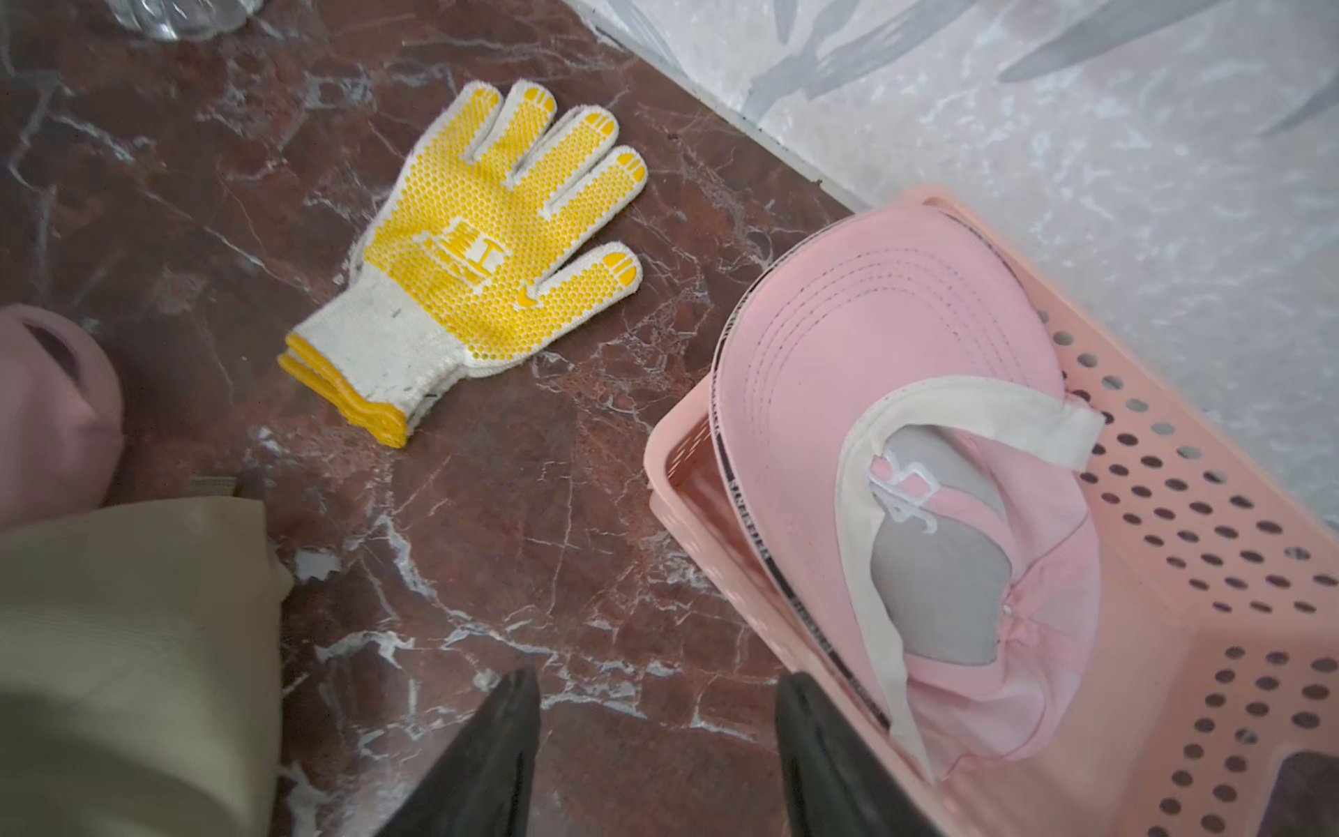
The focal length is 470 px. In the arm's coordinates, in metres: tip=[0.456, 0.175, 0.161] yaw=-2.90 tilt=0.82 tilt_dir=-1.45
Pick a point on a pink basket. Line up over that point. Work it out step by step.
Pink basket: pixel (1206, 695)
Spot straight below the gripper: (616, 640)
Gap right in the picture: about 0.306 m
Gap up in the picture: about -0.024 m
Picture right, in the arm's axes = (cos(yaw), sin(yaw)) = (cos(-2.90), sin(-2.90)) = (-0.971, -0.239)
Picture up, in the arm's axes = (-sin(yaw), cos(yaw)) = (0.239, -0.971)
Move = gap right * picture right + gap up * picture up = 0.306 * (-0.971, -0.239) + (-0.024) * (0.239, -0.971) = (-0.303, -0.050) m
Goal = tip + move = (0.456, 0.175) + (-0.303, -0.050) = (0.153, 0.125) m
Distance to move = sqrt((-0.303)^2 + (-0.050)^2) = 0.307 m
Already lined up (within 0.02 m)? 0.307 >= 0.02, so no
